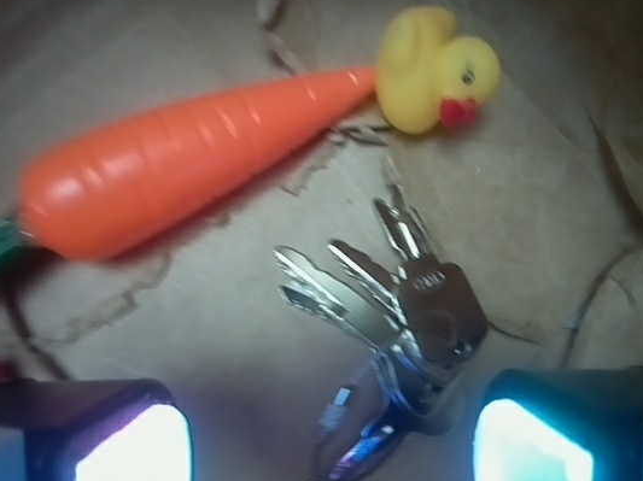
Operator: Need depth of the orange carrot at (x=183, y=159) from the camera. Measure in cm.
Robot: approx. 9.0cm
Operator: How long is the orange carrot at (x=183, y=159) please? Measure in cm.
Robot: approx. 9.4cm
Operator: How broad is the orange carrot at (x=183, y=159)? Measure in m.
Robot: approx. 0.024m
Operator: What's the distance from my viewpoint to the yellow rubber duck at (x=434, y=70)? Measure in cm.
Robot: approx. 9.5cm
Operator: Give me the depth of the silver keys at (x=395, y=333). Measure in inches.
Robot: approx. 4.4in
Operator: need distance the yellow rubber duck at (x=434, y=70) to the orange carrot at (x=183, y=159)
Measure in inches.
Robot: approx. 2.5in
